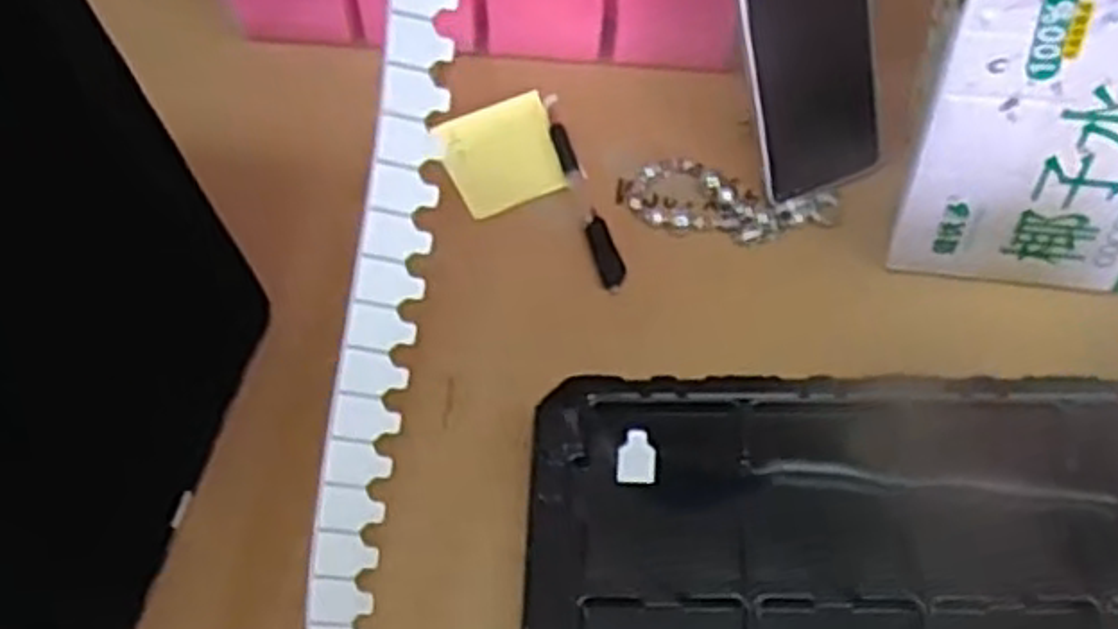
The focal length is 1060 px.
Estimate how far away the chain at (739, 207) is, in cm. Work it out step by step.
Edge pixels: (616, 184), (832, 223)
True size ≈ 13.1 cm
Size in the image = √((832 − 616)² + (223 − 184)²) = 219 px
Distance = focal length × true size / size in the image = 1060 × 13.1 / 219 = 63.4 cm
